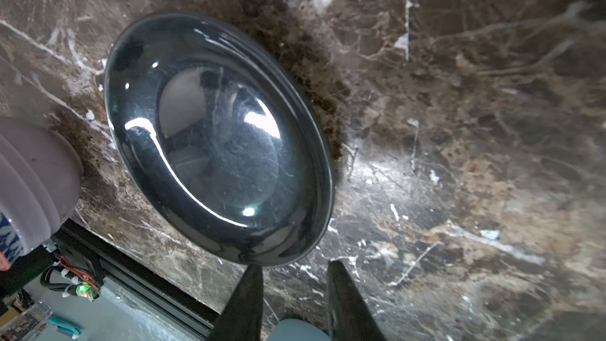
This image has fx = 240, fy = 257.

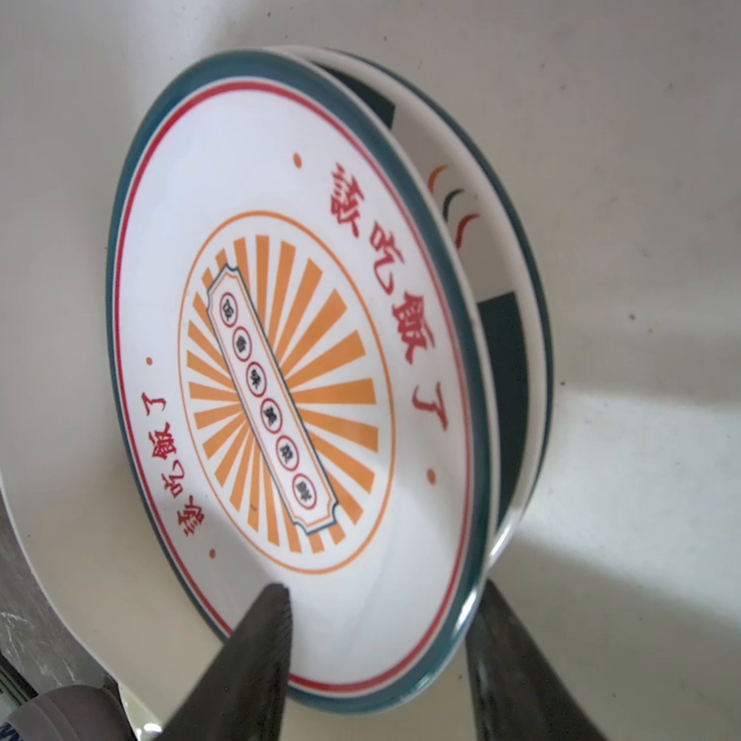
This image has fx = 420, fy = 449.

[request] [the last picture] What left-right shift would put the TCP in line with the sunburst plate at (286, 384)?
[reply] Probably 1.1in to the left.
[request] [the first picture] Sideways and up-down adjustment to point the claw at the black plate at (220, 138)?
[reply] Roughly 1.7in to the left and 1.0in up.
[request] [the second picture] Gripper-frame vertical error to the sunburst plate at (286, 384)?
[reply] Offset is 0.9in up.
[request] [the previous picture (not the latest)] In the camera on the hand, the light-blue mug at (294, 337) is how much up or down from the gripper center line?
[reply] 5.1in down in the wrist view.
